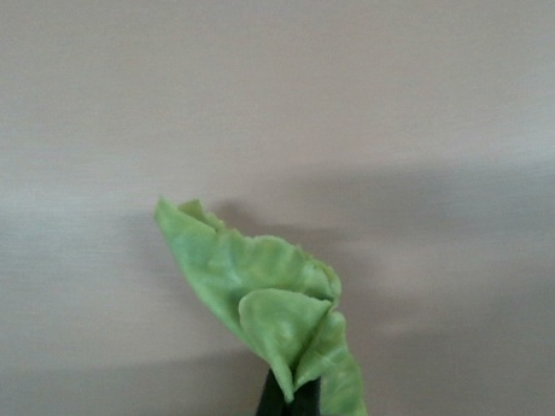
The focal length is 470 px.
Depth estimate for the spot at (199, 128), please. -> 0.187m
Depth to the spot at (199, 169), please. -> 0.187m
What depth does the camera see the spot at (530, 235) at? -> 0.185m
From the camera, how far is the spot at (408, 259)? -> 0.185m
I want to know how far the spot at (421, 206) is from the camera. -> 0.185m
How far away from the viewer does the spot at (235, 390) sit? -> 0.186m
